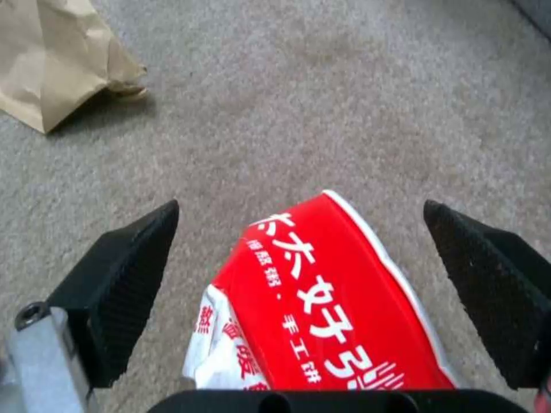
From the camera, how far is the point at x=55, y=121, in cm?

22.2

If I'm looking through this camera, how far away is the point at x=80, y=94, in cm?

21.4

At which pixel can you see a red-and-white wrapper, and how far away, in cm?

x=321, y=304, 14.4 centimeters

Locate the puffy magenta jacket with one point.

puffy magenta jacket not found

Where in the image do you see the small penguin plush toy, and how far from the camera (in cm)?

not in the image

At which pixel can you see the carpet, and how far away, in cm?

x=321, y=98, 22.9 centimeters

